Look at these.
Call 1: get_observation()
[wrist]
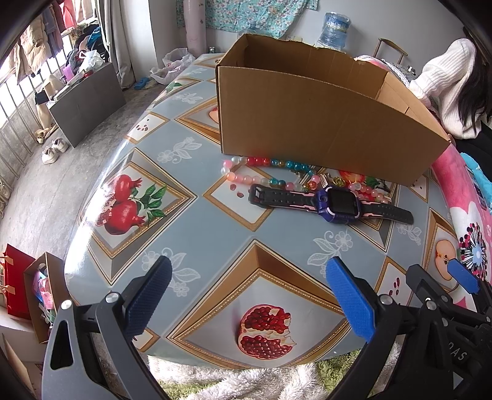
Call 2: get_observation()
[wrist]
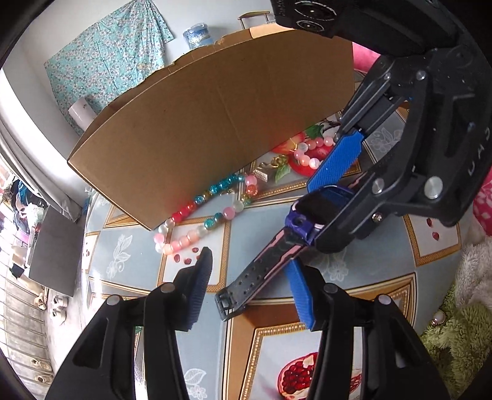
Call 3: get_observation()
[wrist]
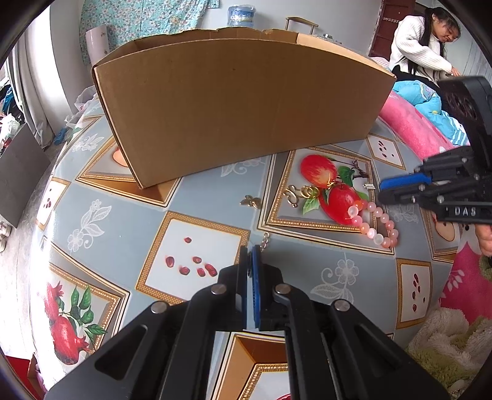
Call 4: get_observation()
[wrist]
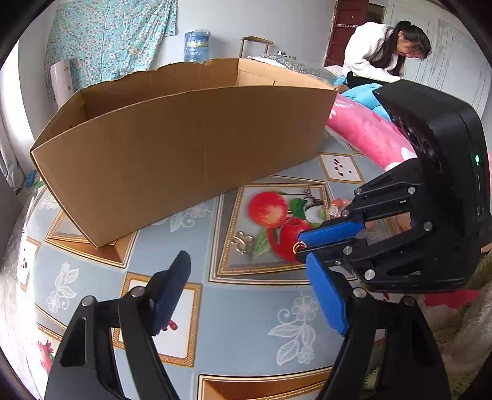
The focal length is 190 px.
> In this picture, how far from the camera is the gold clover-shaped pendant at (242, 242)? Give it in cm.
16.6 cm
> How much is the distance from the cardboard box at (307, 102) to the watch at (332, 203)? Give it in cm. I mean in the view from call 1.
10.8 cm
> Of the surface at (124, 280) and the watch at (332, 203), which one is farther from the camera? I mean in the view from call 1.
the watch at (332, 203)
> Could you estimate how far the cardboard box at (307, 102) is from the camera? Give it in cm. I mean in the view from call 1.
15.0 cm
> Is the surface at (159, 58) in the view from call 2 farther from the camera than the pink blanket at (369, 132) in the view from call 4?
yes
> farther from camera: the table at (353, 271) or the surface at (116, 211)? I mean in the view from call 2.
the surface at (116, 211)
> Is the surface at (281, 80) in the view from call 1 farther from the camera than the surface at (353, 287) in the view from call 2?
yes
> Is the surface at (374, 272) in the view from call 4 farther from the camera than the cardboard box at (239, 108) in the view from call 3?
no
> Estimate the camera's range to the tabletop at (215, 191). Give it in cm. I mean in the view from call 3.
16.3 cm
